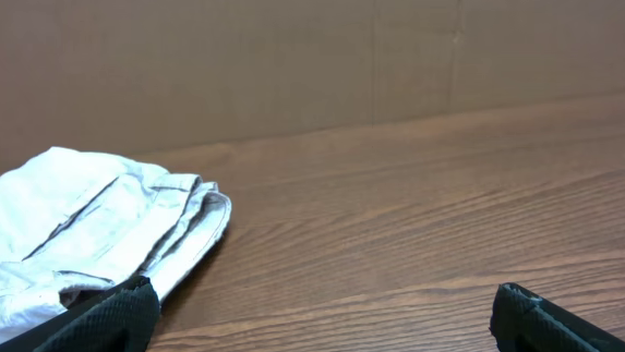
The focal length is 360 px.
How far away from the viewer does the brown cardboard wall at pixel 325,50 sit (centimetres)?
57.0 cm
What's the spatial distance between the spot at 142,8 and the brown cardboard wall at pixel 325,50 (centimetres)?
27.4 cm
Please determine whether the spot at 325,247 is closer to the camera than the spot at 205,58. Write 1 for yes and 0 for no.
1
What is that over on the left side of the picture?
It's a folded piece of white or very pale fabric.
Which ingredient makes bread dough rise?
Yeast
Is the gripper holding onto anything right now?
It doesn't appear to be holding anything, though its left finger is right by the pale cloth.
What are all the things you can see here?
I can see a folded pale cloth, a wood-grain tabletop, a plain brown backdrop and two dark gripper fingertips.
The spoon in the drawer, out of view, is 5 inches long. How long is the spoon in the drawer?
5 inches
